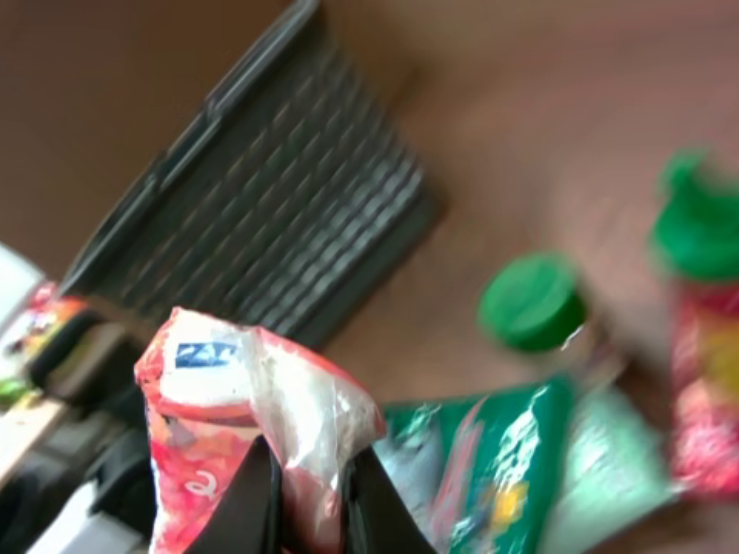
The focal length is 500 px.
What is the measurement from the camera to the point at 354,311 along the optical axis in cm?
61.8

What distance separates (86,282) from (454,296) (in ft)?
1.213

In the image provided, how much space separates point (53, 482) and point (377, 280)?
6.173 ft

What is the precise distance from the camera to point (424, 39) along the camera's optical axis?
944 mm

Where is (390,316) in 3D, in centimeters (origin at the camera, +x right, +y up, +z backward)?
(2.1, -4.4, -56.4)

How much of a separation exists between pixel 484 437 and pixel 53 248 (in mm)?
844

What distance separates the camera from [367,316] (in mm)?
595

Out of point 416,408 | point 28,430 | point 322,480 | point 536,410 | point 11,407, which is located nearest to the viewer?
point 322,480

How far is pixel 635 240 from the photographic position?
41.0 cm

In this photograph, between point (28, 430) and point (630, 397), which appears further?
point (28, 430)

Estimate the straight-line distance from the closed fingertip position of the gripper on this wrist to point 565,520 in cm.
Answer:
24.2

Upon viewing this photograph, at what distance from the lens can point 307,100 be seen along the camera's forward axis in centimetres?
50.9

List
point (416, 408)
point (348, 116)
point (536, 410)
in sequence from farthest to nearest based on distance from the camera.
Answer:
point (348, 116)
point (416, 408)
point (536, 410)

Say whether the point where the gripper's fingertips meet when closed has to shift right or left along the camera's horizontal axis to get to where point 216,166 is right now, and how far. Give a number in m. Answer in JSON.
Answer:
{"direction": "left", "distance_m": 0.145}

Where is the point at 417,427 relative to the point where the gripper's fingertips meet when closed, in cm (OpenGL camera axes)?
(4.6, -8.0, -29.3)

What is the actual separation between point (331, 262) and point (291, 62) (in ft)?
0.735

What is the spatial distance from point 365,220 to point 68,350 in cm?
149.9

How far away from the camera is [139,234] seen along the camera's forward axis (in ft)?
1.571

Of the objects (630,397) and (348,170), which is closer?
(630,397)

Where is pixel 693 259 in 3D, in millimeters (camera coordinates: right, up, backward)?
(117, 6, -194)

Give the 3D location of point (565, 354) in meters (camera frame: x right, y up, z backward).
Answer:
(0.120, -0.048, -0.323)

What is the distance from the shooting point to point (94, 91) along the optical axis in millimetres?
827

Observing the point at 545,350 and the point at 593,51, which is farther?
the point at 593,51

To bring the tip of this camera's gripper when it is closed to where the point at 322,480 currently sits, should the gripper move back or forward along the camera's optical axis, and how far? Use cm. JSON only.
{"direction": "back", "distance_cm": 2.1}

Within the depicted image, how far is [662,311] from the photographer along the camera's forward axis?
14.10 inches

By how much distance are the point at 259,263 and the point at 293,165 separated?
11.5 centimetres

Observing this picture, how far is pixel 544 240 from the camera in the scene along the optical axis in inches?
18.78
